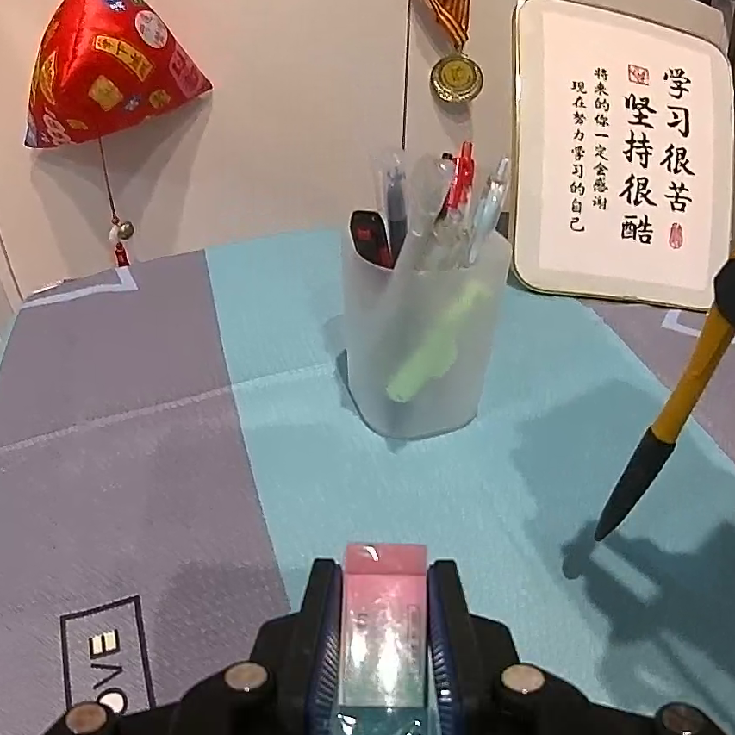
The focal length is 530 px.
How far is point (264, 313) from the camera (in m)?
0.339
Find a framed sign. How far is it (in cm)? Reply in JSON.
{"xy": [625, 104], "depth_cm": 30.9}
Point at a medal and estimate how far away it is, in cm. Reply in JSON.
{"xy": [457, 81], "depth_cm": 52.3}
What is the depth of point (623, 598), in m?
0.205
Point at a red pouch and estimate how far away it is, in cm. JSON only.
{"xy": [108, 69], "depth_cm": 31.0}
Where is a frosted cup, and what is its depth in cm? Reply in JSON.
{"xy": [419, 330], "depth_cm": 21.7}
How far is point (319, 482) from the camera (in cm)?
24.4
